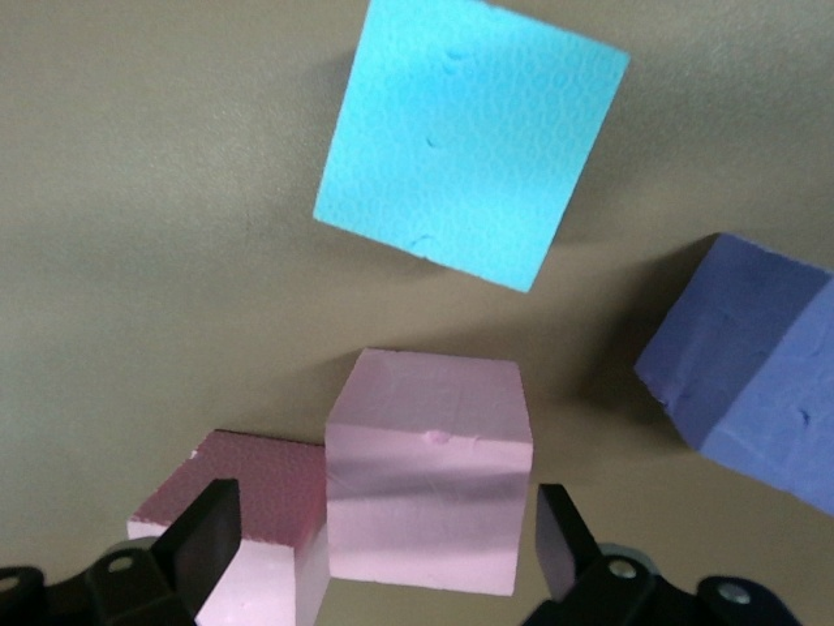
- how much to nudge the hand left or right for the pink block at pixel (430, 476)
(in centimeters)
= right: 1.3
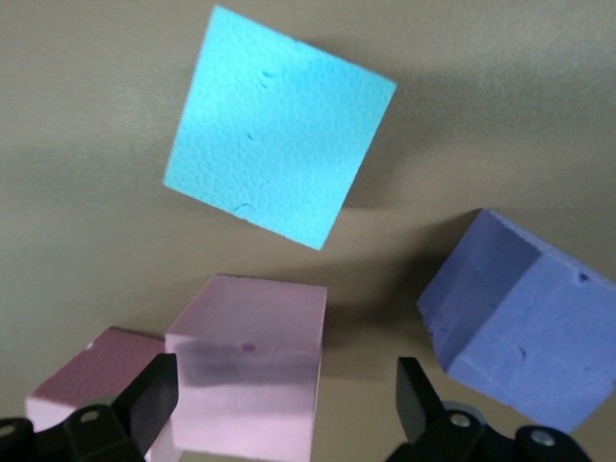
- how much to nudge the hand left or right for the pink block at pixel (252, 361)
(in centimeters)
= left: 1.3
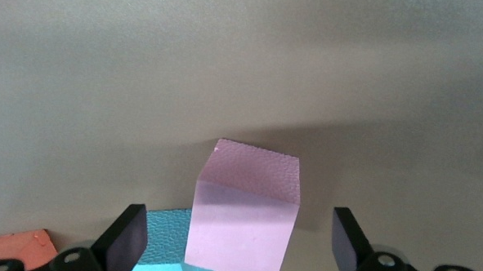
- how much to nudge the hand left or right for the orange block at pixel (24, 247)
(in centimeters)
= left: 18.1
